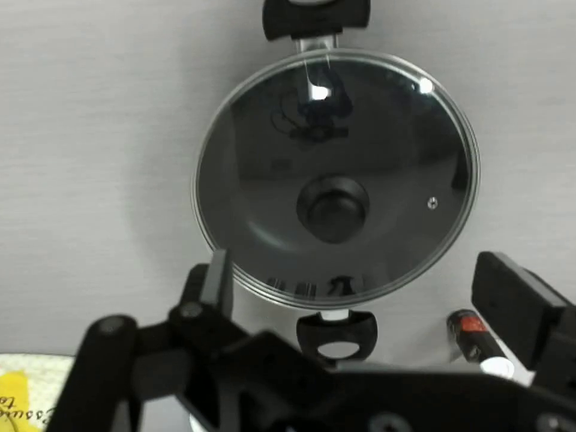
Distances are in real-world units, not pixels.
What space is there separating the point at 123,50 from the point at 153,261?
0.249 meters

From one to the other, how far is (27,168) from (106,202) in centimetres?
9.5

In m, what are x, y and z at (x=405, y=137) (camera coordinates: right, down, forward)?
(0.102, -0.068, 0.387)

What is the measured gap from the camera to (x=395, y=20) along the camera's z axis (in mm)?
435

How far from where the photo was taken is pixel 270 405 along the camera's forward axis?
0.086m

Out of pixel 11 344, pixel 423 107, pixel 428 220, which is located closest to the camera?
pixel 423 107

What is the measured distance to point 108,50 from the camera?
0.445 meters

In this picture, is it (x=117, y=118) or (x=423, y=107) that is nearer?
(x=423, y=107)

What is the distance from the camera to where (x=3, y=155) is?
0.491m

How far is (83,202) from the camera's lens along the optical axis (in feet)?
1.688

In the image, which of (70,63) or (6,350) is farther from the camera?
(6,350)

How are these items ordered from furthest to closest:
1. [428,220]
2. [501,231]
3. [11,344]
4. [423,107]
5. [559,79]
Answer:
[11,344], [501,231], [559,79], [428,220], [423,107]

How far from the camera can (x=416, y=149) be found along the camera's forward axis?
1.276ft

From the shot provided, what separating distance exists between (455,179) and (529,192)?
0.181 metres

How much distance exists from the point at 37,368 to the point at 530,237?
2.214 ft

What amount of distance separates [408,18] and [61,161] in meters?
0.403

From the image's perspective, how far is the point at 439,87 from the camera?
34.8 cm

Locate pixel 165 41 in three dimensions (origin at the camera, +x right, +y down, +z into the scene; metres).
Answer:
(-0.124, -0.177, 0.442)

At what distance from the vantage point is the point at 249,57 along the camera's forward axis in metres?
0.449

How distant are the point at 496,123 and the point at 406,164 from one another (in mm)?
150

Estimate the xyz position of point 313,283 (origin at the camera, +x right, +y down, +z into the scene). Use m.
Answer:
(0.027, 0.071, 0.465)

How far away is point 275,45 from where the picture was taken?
1.459ft
